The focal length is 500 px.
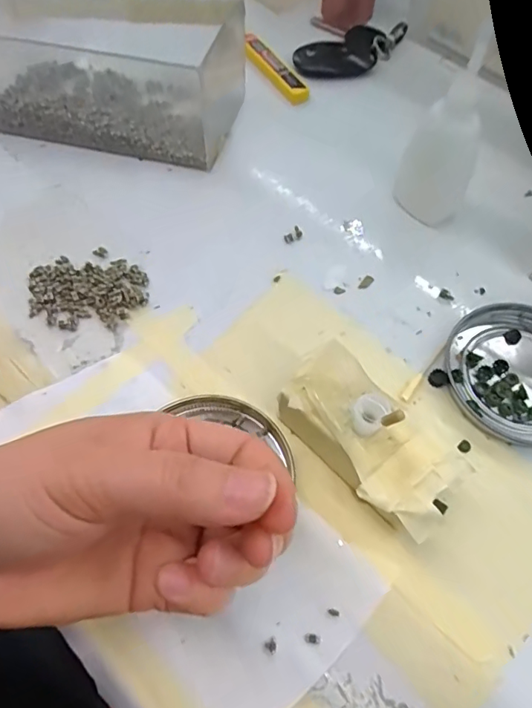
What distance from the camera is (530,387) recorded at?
0.261 meters

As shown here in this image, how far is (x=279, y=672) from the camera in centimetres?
20.2

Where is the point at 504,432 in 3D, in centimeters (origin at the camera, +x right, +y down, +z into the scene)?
(11.8, 3.9, 25.0)

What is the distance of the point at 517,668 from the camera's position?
7.92 inches

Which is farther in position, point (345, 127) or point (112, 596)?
point (345, 127)

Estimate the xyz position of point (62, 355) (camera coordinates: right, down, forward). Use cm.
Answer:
(-11.0, 0.1, 27.2)

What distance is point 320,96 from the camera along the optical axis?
38.6 centimetres

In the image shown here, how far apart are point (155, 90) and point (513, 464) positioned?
35.7 centimetres

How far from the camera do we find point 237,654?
0.672 feet

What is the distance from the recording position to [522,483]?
23.9 centimetres

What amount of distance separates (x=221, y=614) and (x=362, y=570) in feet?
0.205

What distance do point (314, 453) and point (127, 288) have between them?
5.54 inches

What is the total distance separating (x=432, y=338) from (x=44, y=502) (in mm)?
210

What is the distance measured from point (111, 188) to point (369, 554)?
0.282 metres

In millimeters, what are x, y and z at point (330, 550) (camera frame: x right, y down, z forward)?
(28, 85, 218)

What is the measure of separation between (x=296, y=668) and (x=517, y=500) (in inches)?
4.91

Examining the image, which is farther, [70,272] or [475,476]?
[70,272]

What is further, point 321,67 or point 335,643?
point 321,67

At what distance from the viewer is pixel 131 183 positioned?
34.5 centimetres

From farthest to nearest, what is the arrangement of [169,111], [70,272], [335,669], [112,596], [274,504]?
1. [169,111]
2. [70,272]
3. [335,669]
4. [112,596]
5. [274,504]

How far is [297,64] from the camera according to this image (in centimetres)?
39.3

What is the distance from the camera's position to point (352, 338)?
0.278 m

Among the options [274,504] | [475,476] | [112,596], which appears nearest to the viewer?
[274,504]
